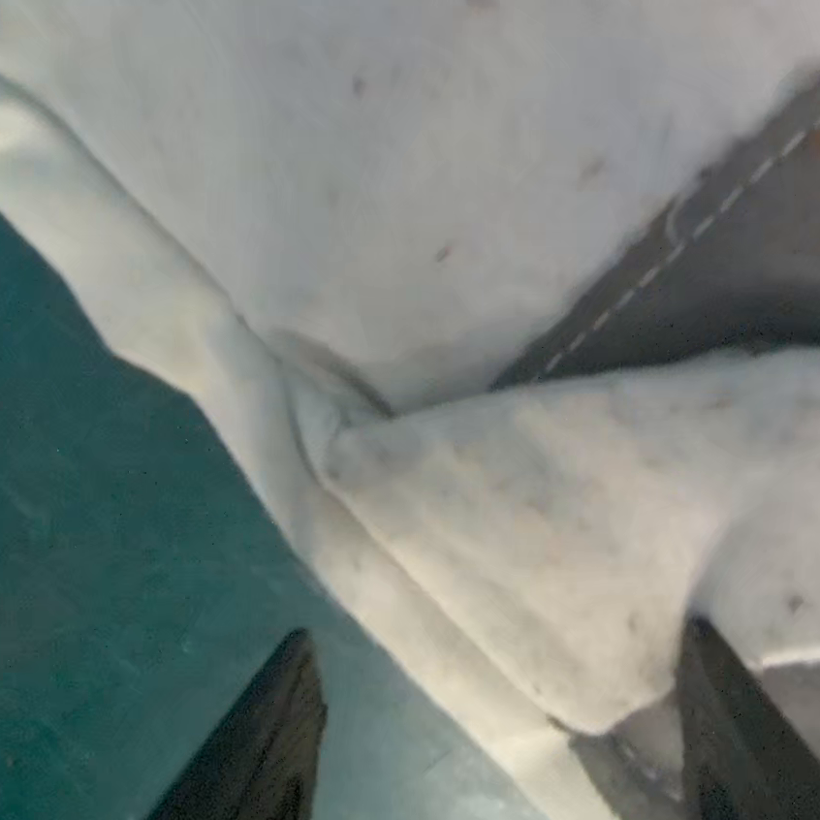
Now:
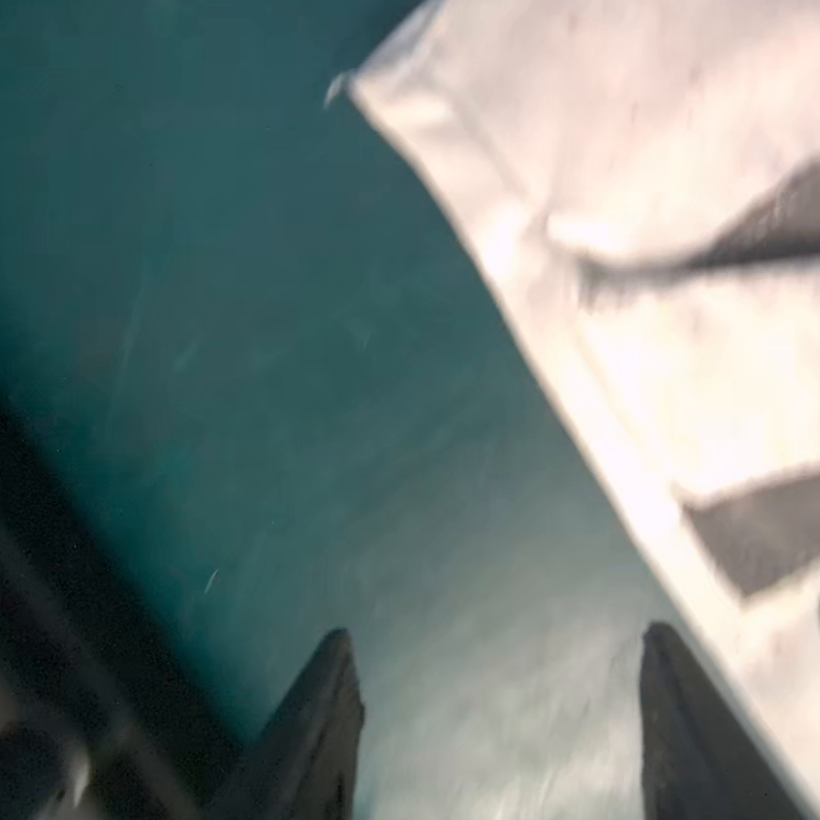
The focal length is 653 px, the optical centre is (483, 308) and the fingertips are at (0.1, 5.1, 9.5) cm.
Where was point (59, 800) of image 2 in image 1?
out of view
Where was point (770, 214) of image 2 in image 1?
[660, 257]
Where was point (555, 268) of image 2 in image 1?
[292, 393]
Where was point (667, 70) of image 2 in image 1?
out of view
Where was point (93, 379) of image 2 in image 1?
out of view
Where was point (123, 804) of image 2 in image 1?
out of view
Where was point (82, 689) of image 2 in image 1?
out of view
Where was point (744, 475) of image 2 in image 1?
[659, 688]
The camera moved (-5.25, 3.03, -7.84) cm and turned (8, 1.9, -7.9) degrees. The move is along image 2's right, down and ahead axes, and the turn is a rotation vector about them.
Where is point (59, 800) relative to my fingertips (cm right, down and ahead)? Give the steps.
In image 1: out of view, so can't triangulate
Depth by eye ~ 17.4 cm
Right of the camera ~ -11.3 cm
Down from the camera ~ 12.3 cm
From the fingertips = (right, down, depth) - fingertips = (-11.3, 12.3, 17.4) - (0.1, 5.1, 9.5) = (-11.4, 7.2, 7.9) cm
Between the fingers? no
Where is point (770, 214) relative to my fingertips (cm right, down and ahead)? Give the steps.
In image 1: (660, 257)
Lens distortion: small
With the camera's turn undone = (660, 257) rotated by (-8, -1.9, 7.9) degrees = (636, 371)
Parallax in y = 371 - 214 = 157 px
Pixels from centre = 371 - 308 = 63 px
Depth = (focal length * move down - pixels from centre * move ahead) / parallax = (653 * 3.03 - 63 * (-7.84)) / 157 = (1978.59 - (-493.92)) / 157 = 2472.51 / 157 = 15.7 cm
Right of the camera ~ 6.9 cm
Down from the camera ~ -2.1 cm
From the fingertips = (right, down, depth) - fingertips = (6.9, -2.1, 15.7) - (0.1, 5.1, 9.5) = (6.8, -7.2, 6.2) cm
Between the fingers? no
